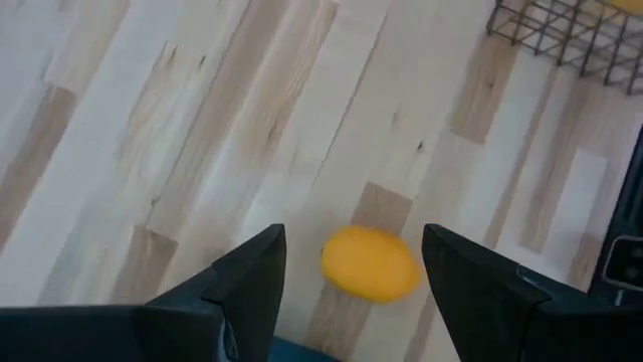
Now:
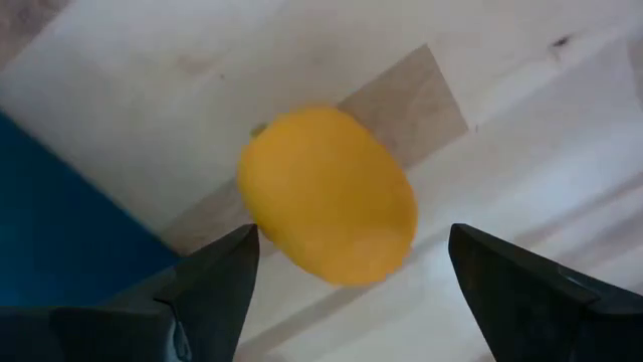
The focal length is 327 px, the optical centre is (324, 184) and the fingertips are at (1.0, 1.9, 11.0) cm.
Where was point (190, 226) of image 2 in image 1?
[317, 331]
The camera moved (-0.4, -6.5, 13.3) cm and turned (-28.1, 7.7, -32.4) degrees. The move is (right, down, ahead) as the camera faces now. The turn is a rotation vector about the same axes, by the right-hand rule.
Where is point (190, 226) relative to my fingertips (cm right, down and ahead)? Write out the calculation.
Match in image 1: (317, 331)
Lens distortion: small
Without the rotation = (317, 331) rotated by (28.1, -7.7, 32.4) degrees = (246, 134)
Parallax in y = 134 - 226 = -92 px
Pixels from centre = 134 - 184 = -50 px
Depth = (focal length * move down - pixels from centre * move ahead) / parallax = (327 * (-6.5) - (-50) * 13.3) / (-92) = (-2125.5 - (-665)) / (-92) = -1460.5 / (-92) = 15.9 cm
Right of the camera = (x - centre x) * depth / focal length = (190 - 324) * 15.9 / 327 = -6.5 cm
Down from the camera = (y - centre y) * depth / focal length = (226 - 184) * 15.9 / 327 = 2.0 cm
From the fingertips = (right, down, depth) - fingertips = (-6.5, 2.0, 15.9) - (1.0, 1.9, 11.0) = (-7.5, 0.1, 4.9) cm
If I closed now, would that point be between the fingertips? no
